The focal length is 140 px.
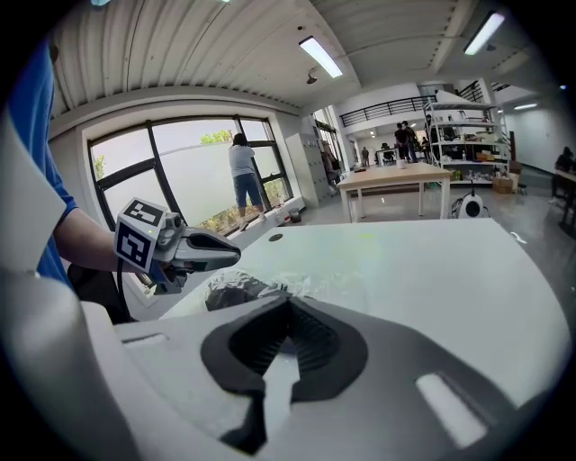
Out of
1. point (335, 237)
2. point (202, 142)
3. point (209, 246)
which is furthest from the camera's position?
point (202, 142)

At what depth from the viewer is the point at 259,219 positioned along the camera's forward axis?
2.595m

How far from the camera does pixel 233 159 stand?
206.8cm

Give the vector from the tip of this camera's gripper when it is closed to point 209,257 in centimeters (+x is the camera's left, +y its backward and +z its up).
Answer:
(11.3, -7.9, 1.4)

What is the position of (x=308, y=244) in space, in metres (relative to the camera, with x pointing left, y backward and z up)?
(-0.058, -0.397, -0.037)

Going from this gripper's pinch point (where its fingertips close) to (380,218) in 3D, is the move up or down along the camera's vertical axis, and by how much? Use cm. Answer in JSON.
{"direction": "up", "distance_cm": 28.5}

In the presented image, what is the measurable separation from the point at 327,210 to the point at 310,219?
1.729 feet

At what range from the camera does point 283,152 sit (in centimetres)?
312.7

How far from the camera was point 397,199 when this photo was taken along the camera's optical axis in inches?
98.28

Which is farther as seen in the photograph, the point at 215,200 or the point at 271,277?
the point at 215,200

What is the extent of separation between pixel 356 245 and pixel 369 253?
4.7cm

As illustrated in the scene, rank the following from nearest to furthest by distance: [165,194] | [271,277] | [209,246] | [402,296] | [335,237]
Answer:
[402,296], [209,246], [271,277], [335,237], [165,194]

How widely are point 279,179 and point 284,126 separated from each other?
4.699 feet

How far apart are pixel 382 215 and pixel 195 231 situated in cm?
266.1

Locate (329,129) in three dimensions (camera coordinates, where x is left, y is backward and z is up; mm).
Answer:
(-1813, -5001, 4533)

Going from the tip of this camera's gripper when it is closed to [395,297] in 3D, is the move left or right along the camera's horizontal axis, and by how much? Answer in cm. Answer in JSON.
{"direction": "right", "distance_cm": 17.1}

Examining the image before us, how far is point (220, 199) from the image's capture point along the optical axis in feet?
7.327

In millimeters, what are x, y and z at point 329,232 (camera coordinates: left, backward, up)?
(-130, -419, -3)

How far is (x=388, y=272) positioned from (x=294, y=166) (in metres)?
3.410

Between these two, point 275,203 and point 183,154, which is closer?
point 183,154

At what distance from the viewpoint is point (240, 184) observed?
2200 mm

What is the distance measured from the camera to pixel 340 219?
8.117 feet

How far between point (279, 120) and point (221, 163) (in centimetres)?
193.0

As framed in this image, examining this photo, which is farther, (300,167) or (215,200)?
(300,167)

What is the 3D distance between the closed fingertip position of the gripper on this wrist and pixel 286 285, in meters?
0.175

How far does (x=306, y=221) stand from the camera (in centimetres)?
286.4

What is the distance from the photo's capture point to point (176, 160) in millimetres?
1613
